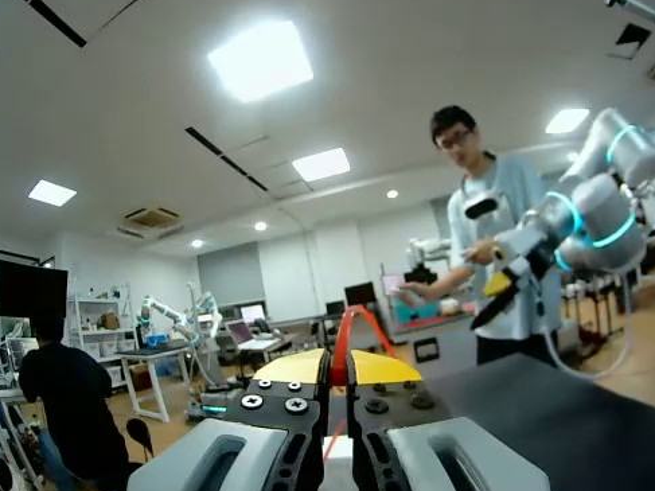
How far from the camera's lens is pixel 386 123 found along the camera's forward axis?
2.674 metres

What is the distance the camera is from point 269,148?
2778mm

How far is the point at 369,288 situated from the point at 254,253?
2.340m

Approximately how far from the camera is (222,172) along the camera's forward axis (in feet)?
9.976

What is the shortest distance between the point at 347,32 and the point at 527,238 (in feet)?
5.786

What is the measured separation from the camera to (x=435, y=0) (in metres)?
1.200

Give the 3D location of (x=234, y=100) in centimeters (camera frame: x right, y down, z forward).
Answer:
(-73.9, -112.0, 193.7)

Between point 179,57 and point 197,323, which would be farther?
point 197,323

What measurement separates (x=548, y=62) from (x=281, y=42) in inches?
95.95

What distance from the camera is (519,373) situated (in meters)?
0.555

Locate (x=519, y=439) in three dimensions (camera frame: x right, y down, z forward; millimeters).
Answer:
(307, 327, 306)

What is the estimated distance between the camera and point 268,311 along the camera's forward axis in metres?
5.353

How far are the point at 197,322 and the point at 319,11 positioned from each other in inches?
119.69

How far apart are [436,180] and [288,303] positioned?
3.421 metres

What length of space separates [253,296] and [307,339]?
2067 millimetres

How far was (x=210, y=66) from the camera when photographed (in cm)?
152.3

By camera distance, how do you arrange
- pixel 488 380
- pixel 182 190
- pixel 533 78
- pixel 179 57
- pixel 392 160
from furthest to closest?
pixel 392 160
pixel 182 190
pixel 533 78
pixel 179 57
pixel 488 380

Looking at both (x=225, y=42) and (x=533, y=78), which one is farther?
(x=533, y=78)

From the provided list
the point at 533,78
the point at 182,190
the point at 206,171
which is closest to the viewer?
the point at 533,78

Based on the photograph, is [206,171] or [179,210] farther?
[179,210]

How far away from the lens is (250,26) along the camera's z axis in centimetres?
128.2

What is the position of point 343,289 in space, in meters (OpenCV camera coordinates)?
(0.281, 0.786, 4.993)

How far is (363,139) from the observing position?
2.940 meters
